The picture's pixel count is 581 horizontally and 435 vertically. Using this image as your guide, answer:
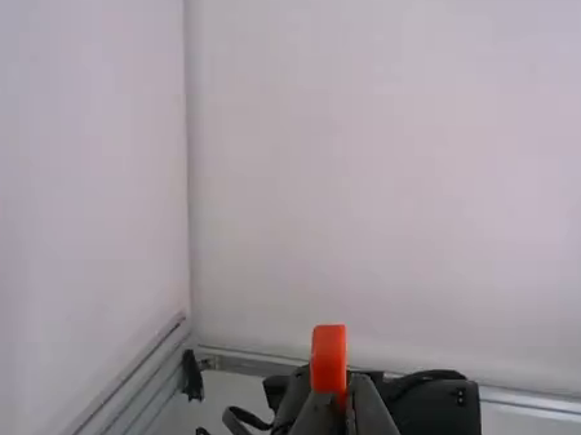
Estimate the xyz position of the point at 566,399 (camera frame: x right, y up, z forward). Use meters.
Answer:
(0.516, -0.342, 0.889)

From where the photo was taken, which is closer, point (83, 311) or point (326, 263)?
point (83, 311)

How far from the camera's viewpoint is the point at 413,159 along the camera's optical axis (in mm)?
884

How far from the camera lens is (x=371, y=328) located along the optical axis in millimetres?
985

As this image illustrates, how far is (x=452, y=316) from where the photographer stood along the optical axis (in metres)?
0.939

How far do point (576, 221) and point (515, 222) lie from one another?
103 millimetres

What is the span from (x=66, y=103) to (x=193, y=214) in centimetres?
41.2

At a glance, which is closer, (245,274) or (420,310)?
(420,310)

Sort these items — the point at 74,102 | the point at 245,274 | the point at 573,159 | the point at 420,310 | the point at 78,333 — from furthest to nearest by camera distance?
the point at 245,274, the point at 420,310, the point at 573,159, the point at 78,333, the point at 74,102

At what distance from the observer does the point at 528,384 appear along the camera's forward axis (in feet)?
3.068

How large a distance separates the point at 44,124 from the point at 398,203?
22.58 inches

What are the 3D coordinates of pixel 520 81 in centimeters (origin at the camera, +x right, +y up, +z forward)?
(38.5, 22.7, 80.8)

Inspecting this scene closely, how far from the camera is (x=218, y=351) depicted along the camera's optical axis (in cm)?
103.1

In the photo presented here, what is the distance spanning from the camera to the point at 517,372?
936mm

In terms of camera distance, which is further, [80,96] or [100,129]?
[100,129]

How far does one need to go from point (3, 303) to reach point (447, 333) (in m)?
0.733

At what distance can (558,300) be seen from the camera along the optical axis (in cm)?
88.0

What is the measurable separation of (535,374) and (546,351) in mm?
54

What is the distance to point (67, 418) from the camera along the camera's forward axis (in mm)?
695

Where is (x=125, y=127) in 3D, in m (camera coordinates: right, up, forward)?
(-0.240, 0.133, 0.768)

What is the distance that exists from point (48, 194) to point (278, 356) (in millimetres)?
577

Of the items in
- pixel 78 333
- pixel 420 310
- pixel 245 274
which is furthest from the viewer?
pixel 245 274

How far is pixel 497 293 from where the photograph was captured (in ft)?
2.973
